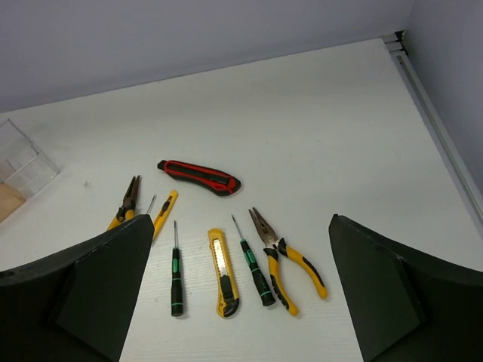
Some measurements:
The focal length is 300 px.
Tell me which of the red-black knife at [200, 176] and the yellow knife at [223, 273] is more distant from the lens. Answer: The red-black knife
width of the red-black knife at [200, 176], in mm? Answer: 32 millimeters
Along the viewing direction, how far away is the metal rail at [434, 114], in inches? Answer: 19.7 inches
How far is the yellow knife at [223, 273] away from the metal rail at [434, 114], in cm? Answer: 43.7 centimeters
